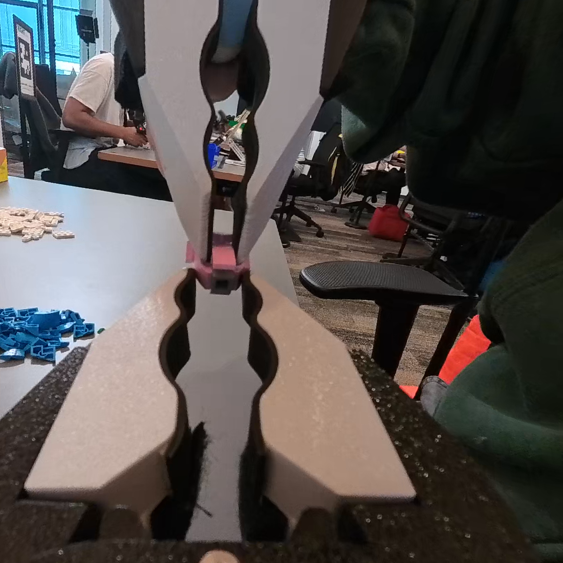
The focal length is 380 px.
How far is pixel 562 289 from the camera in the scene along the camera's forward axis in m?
0.242

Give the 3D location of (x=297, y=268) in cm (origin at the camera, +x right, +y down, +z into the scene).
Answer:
(7.7, -8.1, 279.9)

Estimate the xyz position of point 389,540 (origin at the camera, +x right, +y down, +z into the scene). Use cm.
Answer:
(1.6, 3.9, 5.8)

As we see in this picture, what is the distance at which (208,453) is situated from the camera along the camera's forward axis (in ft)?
0.670

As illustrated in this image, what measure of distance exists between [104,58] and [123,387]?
2356 millimetres

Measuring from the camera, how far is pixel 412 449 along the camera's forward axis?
0.074 m

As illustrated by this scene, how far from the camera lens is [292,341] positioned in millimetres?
98

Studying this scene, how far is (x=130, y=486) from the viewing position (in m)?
0.059

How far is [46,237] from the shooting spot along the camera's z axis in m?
0.458

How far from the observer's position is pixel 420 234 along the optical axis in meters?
3.857

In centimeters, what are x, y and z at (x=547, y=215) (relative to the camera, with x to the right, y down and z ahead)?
(16.6, -4.0, 28.5)

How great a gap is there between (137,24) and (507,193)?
0.330m

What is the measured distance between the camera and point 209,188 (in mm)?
130

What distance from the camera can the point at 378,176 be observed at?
13.446 ft

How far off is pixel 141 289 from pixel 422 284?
14.72 inches

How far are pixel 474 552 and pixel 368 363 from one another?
42mm
